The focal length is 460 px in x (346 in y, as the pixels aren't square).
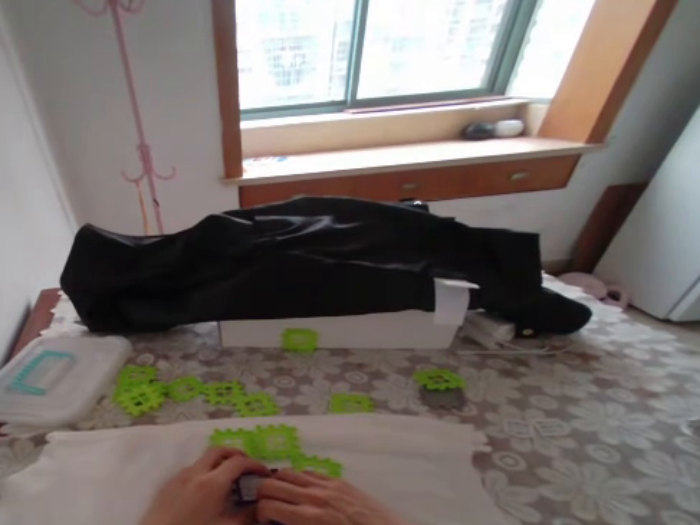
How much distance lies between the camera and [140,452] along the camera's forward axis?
0.428 metres

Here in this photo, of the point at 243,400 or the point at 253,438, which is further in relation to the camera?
the point at 243,400

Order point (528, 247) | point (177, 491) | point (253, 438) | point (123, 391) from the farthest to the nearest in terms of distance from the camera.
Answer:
1. point (528, 247)
2. point (123, 391)
3. point (253, 438)
4. point (177, 491)

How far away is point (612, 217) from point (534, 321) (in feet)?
7.745

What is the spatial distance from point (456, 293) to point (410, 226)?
17.3 centimetres

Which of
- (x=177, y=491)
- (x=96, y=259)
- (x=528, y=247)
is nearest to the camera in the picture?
(x=177, y=491)

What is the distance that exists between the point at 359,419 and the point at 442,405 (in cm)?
11.4

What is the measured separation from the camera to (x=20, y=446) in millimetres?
415

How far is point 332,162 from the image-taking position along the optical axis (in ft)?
7.602

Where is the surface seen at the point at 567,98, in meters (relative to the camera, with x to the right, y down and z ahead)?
(0.843, -0.860, 2.594)

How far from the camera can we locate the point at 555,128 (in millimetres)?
2667

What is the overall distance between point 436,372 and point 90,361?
1.677 feet

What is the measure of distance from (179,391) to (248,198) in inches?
63.96

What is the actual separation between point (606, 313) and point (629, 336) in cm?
9.5

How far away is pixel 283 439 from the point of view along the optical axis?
48.7cm

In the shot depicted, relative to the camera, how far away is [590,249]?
9.698 ft

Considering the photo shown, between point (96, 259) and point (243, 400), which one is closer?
point (243, 400)

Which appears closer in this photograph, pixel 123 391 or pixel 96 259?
pixel 123 391

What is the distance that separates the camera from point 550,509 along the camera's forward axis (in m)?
0.458

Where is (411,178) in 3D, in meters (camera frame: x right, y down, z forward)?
(0.230, -0.459, 2.352)

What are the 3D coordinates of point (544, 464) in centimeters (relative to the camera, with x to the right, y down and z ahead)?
(21.1, 28.9, 52.3)

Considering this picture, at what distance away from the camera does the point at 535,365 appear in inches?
28.57

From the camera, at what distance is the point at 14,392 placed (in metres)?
0.516
